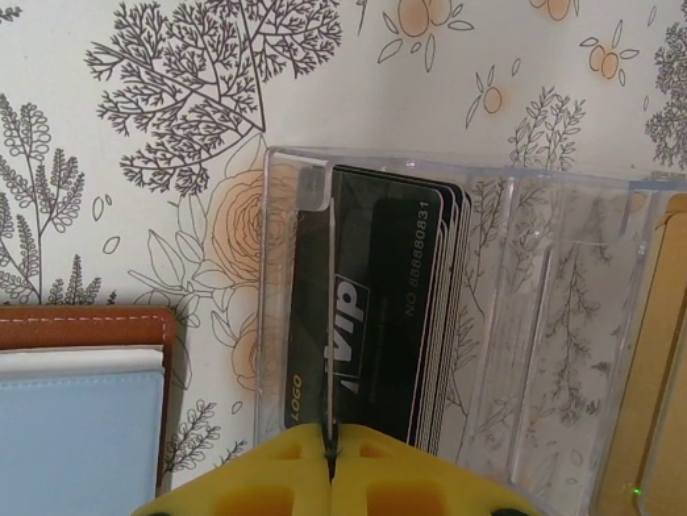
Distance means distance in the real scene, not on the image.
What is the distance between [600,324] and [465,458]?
8.8 cm

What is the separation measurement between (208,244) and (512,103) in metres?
0.12

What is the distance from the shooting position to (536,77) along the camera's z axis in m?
0.19

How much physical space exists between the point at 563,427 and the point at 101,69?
243 millimetres

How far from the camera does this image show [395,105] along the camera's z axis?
0.16 meters

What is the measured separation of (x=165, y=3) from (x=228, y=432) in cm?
12.7

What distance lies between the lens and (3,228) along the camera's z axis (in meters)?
0.12

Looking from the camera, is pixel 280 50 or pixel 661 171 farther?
pixel 661 171

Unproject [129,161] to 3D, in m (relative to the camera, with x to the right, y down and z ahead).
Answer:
(-0.056, -0.025, 0.131)

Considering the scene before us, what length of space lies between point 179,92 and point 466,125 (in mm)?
96

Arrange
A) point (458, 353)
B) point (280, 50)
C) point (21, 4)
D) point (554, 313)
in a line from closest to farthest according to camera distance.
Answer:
1. point (21, 4)
2. point (280, 50)
3. point (458, 353)
4. point (554, 313)

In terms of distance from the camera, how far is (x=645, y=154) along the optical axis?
0.22m

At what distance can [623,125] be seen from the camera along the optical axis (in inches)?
8.38

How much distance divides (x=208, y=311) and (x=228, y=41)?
7.6cm

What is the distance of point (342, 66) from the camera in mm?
152

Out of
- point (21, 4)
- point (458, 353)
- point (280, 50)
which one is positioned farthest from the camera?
point (458, 353)

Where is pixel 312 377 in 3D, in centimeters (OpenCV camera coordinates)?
(-0.9, 3.5, 15.2)

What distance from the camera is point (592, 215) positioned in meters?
0.22

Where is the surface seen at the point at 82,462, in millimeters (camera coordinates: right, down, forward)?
(-70, 55, 135)

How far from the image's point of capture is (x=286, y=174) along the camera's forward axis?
151mm

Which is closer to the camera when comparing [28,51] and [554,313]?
[28,51]

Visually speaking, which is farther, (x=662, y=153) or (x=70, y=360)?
(x=662, y=153)

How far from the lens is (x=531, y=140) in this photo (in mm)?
192
